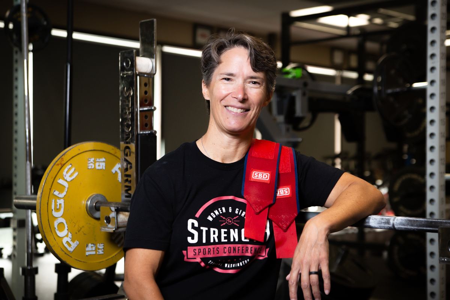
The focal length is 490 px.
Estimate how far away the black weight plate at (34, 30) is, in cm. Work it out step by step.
Edge pixels: (3, 28), (51, 28)
Real size ≈ 30.1 cm
Size in the image = 51 - 3 = 48 px
Distance = focal length * real size / size in the image = 490 * 30.1 / 48 = 307.3 cm
